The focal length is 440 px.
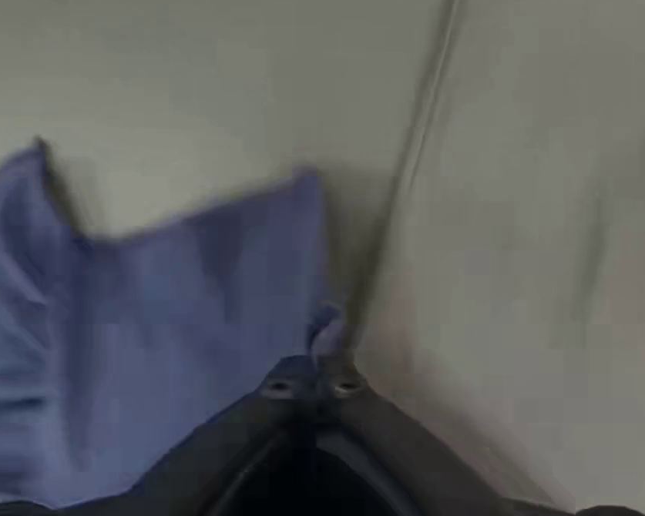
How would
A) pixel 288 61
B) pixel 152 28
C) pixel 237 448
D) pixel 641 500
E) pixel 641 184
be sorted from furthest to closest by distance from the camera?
pixel 152 28
pixel 288 61
pixel 641 184
pixel 641 500
pixel 237 448

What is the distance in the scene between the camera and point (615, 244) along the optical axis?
0.622 feet

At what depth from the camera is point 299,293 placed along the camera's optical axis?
184mm

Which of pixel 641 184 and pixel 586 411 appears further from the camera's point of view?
pixel 641 184

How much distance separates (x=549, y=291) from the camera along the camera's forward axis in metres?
0.191

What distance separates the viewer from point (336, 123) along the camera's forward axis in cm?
23.9

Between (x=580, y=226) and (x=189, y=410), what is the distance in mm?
201

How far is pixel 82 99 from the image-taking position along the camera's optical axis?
0.288 meters

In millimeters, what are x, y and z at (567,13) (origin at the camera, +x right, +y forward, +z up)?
(171, 235, 159)

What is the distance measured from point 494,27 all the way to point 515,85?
0.167 feet

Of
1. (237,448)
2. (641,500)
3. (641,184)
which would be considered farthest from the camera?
(641,184)

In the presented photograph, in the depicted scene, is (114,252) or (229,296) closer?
(229,296)

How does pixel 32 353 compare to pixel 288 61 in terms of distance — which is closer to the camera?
pixel 32 353

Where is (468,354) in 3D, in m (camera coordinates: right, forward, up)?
(0.066, 0.190, -0.045)

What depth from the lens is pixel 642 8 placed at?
226mm

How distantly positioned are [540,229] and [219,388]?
0.166 meters

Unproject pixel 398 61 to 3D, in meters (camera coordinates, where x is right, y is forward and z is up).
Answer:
(0.047, 0.245, 0.118)

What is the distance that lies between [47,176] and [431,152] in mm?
258

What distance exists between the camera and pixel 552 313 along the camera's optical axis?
0.188 m

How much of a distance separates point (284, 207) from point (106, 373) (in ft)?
0.383

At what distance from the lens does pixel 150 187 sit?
24.9 cm

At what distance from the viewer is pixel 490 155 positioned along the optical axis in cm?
21.6

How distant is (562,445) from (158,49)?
0.355m
